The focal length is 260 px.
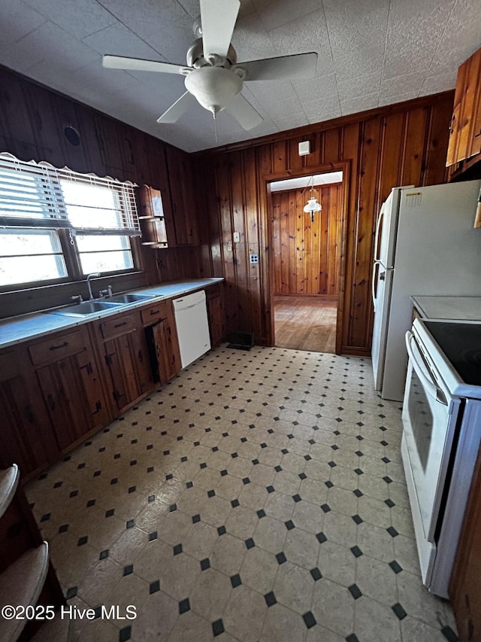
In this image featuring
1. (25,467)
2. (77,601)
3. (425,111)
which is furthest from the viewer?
(425,111)

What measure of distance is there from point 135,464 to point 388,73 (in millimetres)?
3433

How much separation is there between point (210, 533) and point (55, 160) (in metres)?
2.88

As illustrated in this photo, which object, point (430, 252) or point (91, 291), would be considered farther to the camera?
point (91, 291)

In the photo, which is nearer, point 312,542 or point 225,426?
point 312,542

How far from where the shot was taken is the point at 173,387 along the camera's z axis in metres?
2.82

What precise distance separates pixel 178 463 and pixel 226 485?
1.30ft

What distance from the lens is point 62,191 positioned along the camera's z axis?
7.51ft

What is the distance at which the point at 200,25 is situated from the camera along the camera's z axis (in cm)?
144

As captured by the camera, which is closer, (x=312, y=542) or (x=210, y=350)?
(x=312, y=542)

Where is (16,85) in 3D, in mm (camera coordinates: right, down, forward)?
(-1581, -1658, 1855)

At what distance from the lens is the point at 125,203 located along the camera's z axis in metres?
2.95

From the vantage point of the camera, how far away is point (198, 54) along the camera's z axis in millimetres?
1379

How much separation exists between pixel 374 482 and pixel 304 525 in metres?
0.53

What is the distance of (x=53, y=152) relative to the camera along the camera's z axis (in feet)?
7.03

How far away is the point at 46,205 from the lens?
217cm

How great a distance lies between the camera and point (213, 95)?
54.6 inches

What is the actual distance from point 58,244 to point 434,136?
3.62 m

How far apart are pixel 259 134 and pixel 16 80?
2.19 meters

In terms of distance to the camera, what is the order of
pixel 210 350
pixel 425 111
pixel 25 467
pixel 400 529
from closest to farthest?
1. pixel 400 529
2. pixel 25 467
3. pixel 425 111
4. pixel 210 350

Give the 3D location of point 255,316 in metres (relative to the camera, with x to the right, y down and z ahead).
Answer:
(0.22, -0.06, 3.79)

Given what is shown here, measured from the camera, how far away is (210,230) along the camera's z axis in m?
3.78

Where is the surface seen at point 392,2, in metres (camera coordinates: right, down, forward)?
(0.80, -1.68, 1.39)
